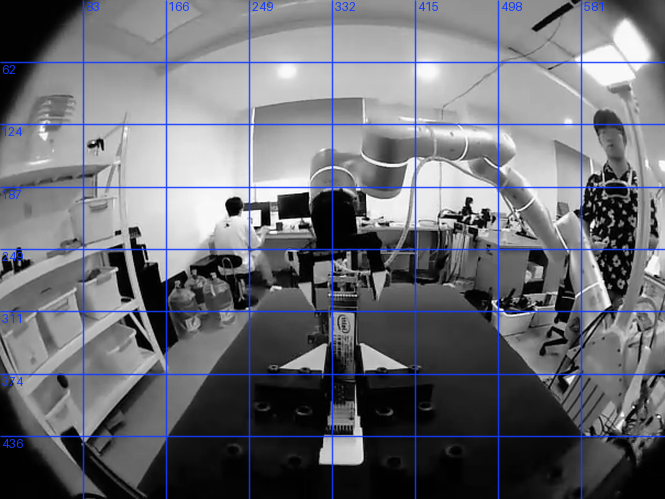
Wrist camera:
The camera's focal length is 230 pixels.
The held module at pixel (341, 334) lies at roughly 0.10 meters from the camera.
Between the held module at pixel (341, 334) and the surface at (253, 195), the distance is 3.50 meters.
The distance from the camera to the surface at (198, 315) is 1.79 meters.
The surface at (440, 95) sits 2.34 meters from the camera.
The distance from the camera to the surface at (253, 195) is 3.28 meters.
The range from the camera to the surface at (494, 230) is 1.97 meters.
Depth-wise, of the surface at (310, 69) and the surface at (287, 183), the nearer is the surface at (310, 69).
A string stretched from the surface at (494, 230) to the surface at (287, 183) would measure 2.71 meters.
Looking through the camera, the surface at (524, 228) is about 2.28 meters away.
